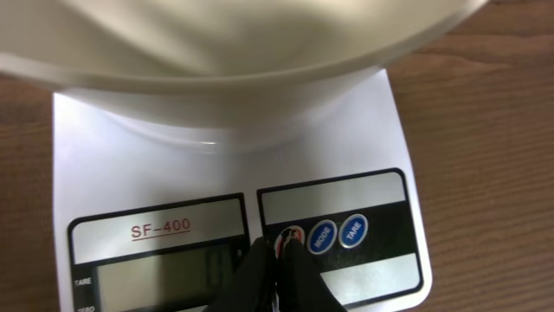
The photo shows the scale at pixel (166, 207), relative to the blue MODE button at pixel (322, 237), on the left.
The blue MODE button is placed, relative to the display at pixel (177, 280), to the right in this shot.
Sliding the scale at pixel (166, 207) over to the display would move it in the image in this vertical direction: down.
